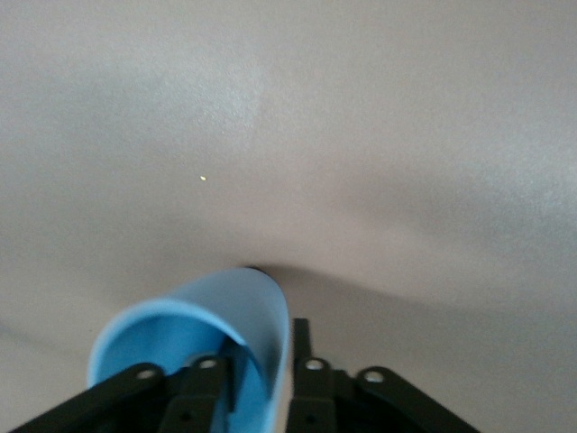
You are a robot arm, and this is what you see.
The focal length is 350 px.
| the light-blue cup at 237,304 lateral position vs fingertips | left 14 millimeters |
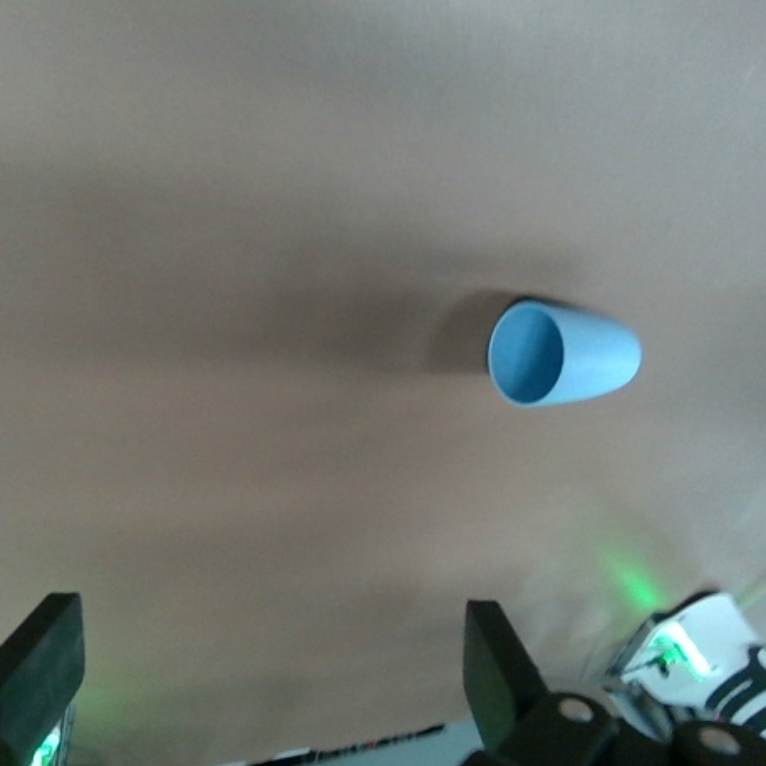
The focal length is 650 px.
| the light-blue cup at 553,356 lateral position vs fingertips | right 196 millimeters |
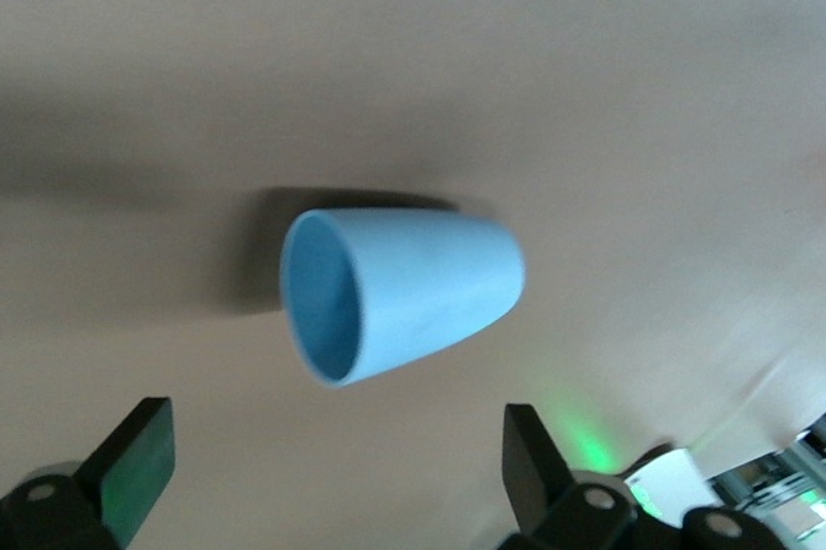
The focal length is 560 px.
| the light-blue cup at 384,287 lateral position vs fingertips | right 14 millimeters |
